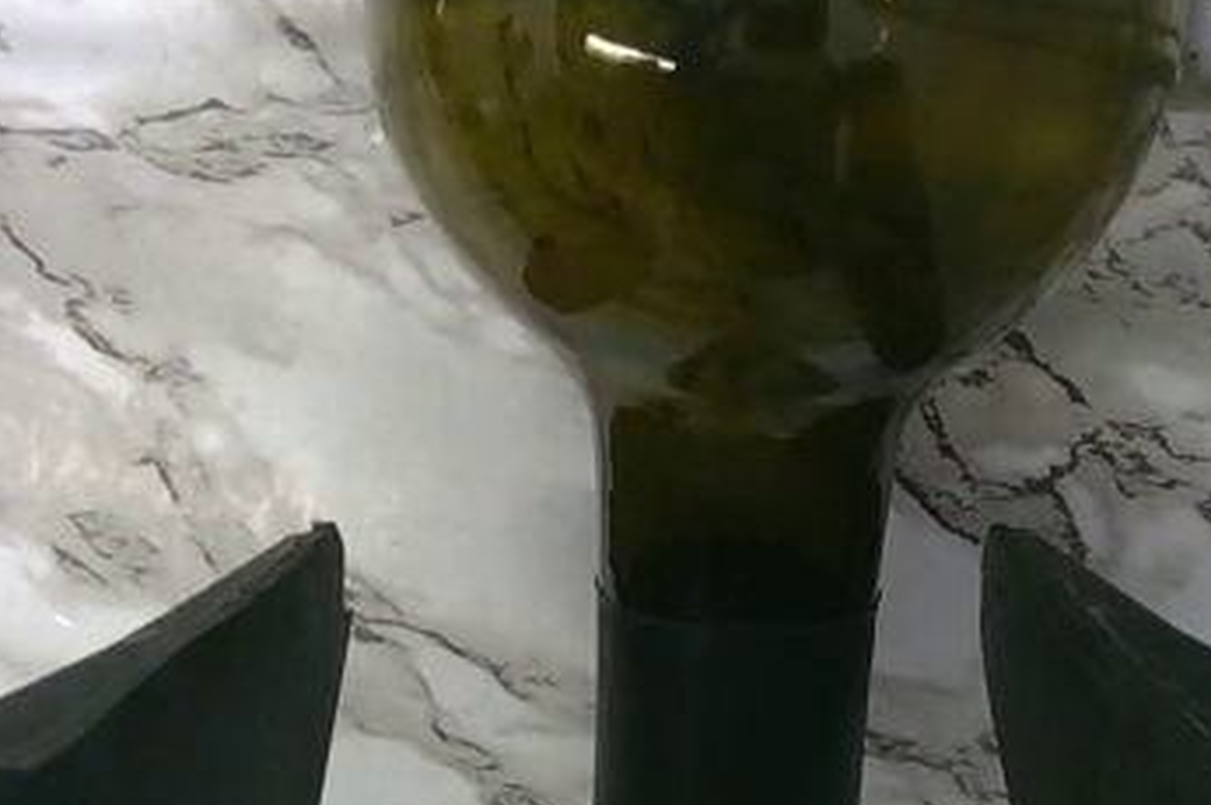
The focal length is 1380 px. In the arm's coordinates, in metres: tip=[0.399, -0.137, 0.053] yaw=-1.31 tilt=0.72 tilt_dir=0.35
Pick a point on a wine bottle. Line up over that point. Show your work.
Wine bottle: at (764, 134)
Spot straight below the gripper: (657, 567)
Error right in the picture ≈ 0.014 m
Error up in the picture ≈ 0.045 m
Picture right, in the arm's axes = (cos(yaw), sin(yaw)) = (cos(-1.31), sin(-1.31)) = (0.258, -0.966)
Picture up, in the arm's axes = (-sin(yaw), cos(yaw)) = (0.966, 0.258)
Move = error right × picture right + error up × picture up = 0.014 × (0.258, -0.966) + 0.045 × (0.966, 0.258) = (0.047, -0.002) m
New position = tip + move = (0.399, -0.137) + (0.047, -0.002) = (0.446, -0.139) m
Length of the move = √(0.047² + (-0.002)²) = 0.047 m
Already lined up (within 0.02 m)? 0.047 ≥ 0.02, so no
